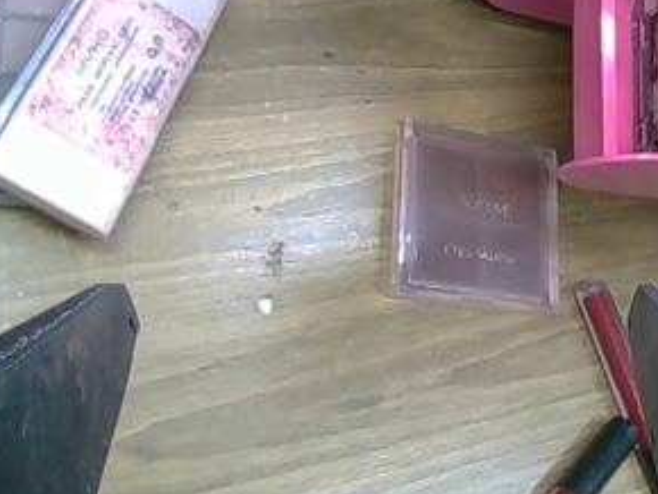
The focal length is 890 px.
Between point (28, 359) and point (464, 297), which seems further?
point (464, 297)

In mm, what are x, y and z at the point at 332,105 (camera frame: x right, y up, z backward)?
(2, 54, -336)

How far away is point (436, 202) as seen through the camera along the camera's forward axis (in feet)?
1.08

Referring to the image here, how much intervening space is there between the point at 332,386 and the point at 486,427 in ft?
0.20

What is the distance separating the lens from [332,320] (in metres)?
0.32

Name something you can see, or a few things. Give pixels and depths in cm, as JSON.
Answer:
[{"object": "pink-white palette", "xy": [105, 73], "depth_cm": 28.7}, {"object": "square case", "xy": [473, 209], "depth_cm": 33.5}]

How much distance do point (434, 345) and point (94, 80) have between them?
0.490 feet

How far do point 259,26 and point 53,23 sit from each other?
0.08 metres

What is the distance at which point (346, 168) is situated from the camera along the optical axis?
0.33 m

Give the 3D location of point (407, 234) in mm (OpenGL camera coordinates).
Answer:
(29, 5, -324)

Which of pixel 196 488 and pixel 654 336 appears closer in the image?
pixel 654 336

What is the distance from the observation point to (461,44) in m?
0.36

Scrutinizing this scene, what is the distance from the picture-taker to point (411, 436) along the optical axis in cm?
31.7

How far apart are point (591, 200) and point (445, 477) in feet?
0.43

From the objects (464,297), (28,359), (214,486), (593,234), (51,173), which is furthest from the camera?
(593,234)

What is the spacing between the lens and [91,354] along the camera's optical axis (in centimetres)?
13.8

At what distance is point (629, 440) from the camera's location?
1.085ft

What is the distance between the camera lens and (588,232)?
0.36 metres
